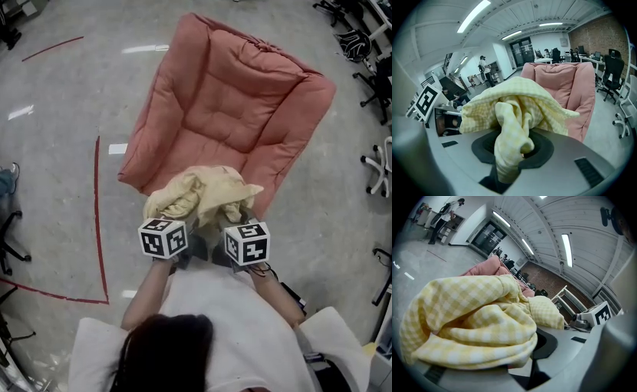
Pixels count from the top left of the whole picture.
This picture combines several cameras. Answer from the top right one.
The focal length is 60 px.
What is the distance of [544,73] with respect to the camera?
461mm

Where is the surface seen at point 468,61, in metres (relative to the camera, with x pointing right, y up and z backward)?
(-3.405, 2.586, -3.201)

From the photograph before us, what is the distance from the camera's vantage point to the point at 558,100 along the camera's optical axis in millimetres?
408

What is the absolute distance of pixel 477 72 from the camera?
140.16 inches

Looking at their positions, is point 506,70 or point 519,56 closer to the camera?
point 506,70

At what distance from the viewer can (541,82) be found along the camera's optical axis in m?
0.517

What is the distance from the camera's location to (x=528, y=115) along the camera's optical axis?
8.4 cm

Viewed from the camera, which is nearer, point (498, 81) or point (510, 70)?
point (498, 81)

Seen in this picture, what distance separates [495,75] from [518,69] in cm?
238.8

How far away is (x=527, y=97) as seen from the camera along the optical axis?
8.9 centimetres

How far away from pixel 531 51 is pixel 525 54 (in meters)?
0.562

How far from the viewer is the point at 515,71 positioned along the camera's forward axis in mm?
4663

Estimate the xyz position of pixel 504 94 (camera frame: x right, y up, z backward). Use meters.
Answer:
(-0.015, 0.004, -0.086)

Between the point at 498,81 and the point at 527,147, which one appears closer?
the point at 527,147

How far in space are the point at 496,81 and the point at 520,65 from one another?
2608mm

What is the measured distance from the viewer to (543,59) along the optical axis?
1.815 m

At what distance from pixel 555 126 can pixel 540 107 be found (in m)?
0.048
